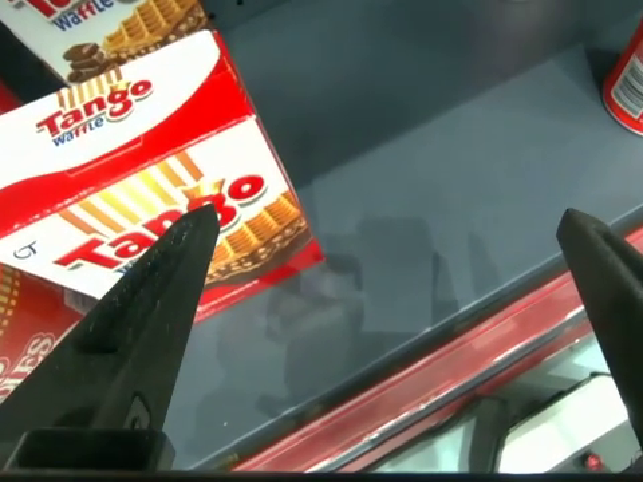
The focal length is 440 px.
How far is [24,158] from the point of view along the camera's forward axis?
151 mm

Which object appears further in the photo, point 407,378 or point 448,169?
point 448,169

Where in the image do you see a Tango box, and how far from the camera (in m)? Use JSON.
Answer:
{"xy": [126, 174], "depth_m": 0.145}

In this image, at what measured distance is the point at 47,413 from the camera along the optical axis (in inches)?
2.78

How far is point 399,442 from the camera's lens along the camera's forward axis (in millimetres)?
271

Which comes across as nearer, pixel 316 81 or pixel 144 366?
pixel 144 366

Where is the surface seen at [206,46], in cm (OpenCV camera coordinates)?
(-4.0, -6.9, 15.8)

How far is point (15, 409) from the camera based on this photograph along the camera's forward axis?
71mm

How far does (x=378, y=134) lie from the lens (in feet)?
0.98

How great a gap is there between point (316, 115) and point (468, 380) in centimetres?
20.6

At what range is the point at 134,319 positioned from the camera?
9.0 centimetres

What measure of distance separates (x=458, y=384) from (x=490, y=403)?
1.51 inches

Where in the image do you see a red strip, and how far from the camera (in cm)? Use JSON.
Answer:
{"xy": [504, 332], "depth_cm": 25.1}

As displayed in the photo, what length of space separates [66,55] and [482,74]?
26.6 centimetres

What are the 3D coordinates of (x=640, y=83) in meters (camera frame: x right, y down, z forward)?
(0.187, -0.092, 0.242)

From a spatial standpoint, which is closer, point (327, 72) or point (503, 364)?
point (503, 364)

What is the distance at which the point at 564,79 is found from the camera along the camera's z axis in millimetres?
291

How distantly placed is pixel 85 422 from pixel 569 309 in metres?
0.27

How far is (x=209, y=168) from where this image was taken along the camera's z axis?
158 millimetres
